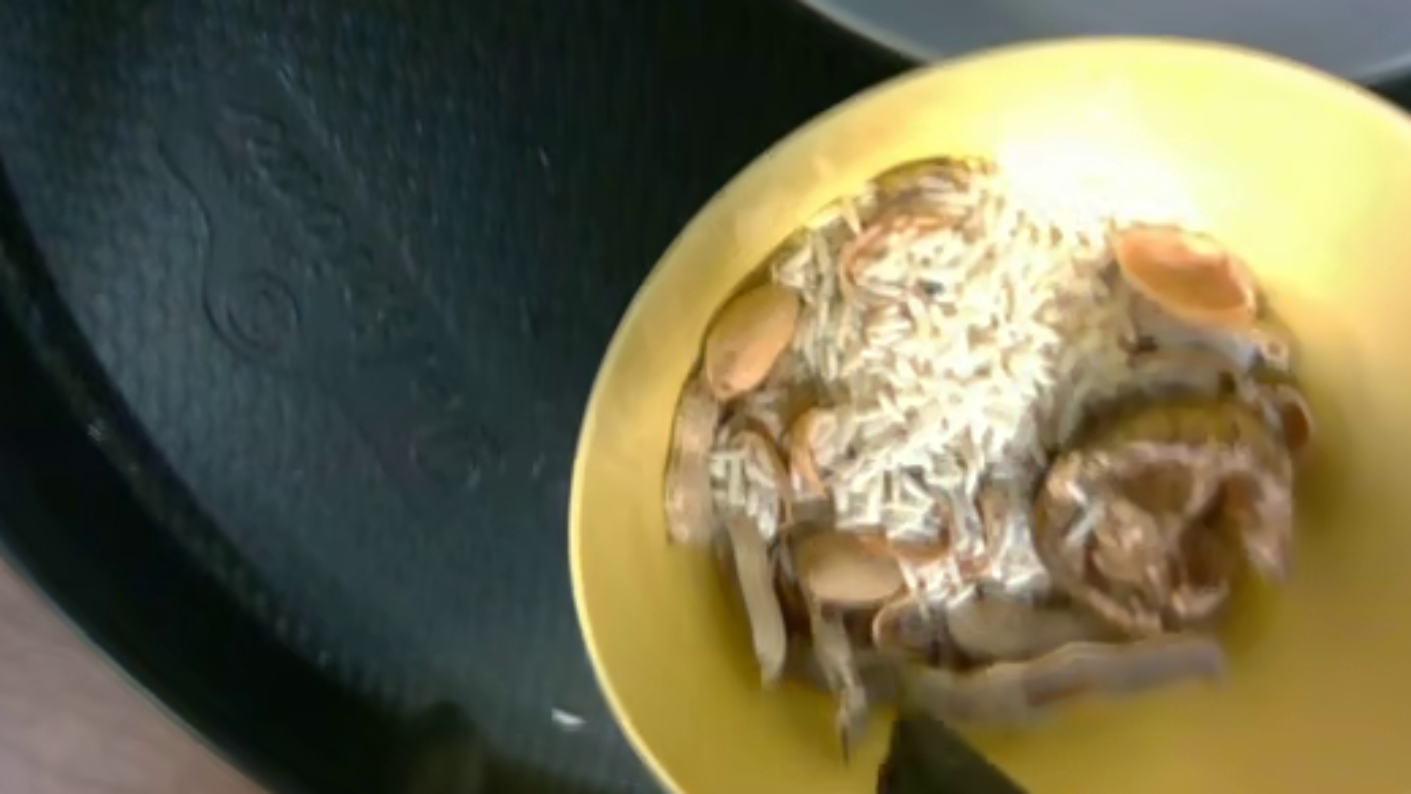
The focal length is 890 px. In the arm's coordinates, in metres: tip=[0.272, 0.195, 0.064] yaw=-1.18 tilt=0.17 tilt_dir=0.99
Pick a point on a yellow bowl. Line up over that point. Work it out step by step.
Yellow bowl: at (1235, 784)
Spot straight below the gripper: (705, 548)
Error right in the image ≈ 0.076 m
Error up in the image ≈ -0.023 m
Image right, in the arm's axes = (cos(yaw), sin(yaw)) = (cos(-1.18), sin(-1.18)) = (0.381, -0.925)
Image up, in the arm's axes = (-sin(yaw), cos(yaw)) = (0.925, 0.381)
Move = error right * image right + error up * image up = 0.076 * (0.381, -0.925) + (-0.023) * (0.925, 0.381) = (0.008, -0.079) m
New position = tip + move = (0.272, 0.195) + (0.008, -0.079) = (0.280, 0.116) m
Length of the move = sqrt(0.008^2 + (-0.079)^2) = 0.079 m
Lined up before moving (within 0.02 m)? 0.079 >= 0.02, so no
